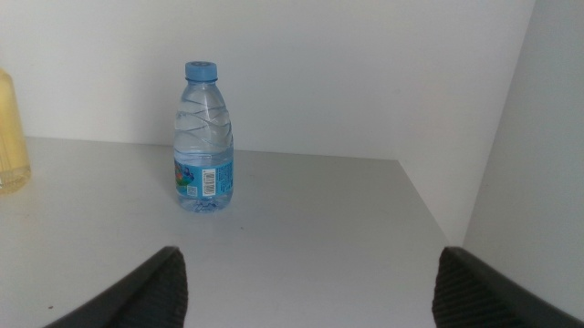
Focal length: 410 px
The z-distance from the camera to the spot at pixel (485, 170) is 68.2 centimetres.
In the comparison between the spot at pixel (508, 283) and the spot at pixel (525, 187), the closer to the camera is the spot at pixel (508, 283).
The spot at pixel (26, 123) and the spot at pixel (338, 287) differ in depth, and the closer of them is the spot at pixel (338, 287).
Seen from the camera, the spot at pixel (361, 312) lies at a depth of 36.3 centimetres.
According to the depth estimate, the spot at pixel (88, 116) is 64.7 centimetres from the camera.
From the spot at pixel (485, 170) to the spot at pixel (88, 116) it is 64.2 centimetres.
